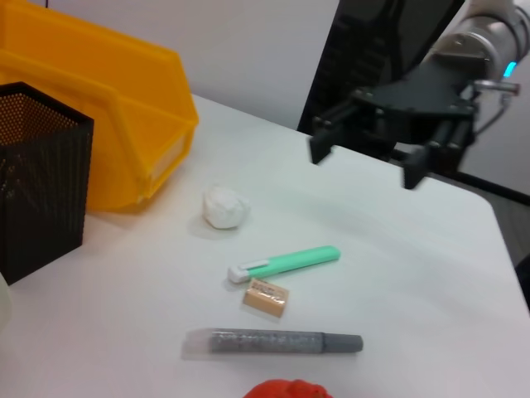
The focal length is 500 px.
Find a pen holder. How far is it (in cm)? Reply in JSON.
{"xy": [46, 219], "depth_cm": 34.7}
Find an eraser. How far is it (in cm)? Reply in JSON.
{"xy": [267, 298], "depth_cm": 38.6}
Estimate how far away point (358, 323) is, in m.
0.408
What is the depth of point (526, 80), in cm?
230.9
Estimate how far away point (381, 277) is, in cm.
47.3
